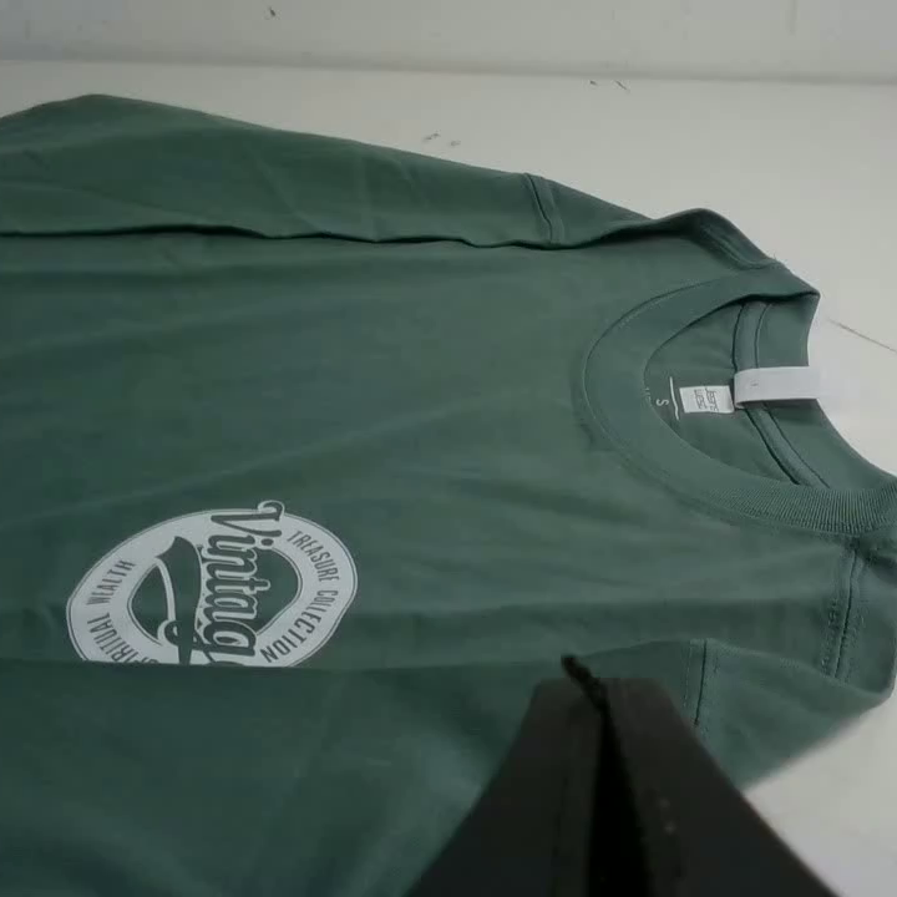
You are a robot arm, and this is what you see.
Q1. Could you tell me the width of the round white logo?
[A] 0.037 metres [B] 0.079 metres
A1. B

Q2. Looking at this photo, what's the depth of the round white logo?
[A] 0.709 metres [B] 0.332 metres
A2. B

